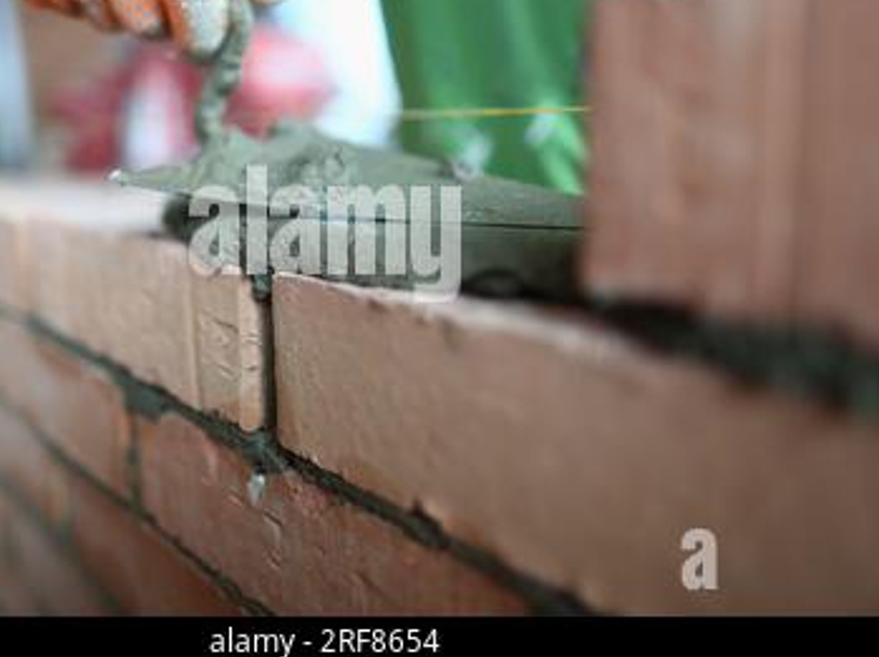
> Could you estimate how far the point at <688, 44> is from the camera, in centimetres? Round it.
I'd estimate 23 cm.
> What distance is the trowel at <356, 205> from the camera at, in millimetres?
The depth is 348 mm.
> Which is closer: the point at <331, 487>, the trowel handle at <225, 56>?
The point at <331, 487>.
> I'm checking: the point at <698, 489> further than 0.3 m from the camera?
no
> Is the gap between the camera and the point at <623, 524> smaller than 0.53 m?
yes
